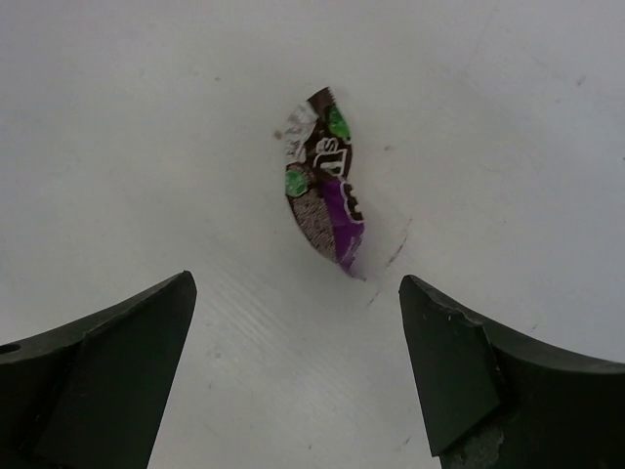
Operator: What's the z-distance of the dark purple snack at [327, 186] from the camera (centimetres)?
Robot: 22.0 cm.
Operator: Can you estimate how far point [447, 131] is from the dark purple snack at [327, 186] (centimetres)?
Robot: 9.6 cm.
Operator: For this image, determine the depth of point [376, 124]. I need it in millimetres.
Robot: 254 mm.
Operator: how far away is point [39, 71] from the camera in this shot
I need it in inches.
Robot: 10.4 in.
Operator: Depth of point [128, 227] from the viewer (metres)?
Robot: 0.266 m.
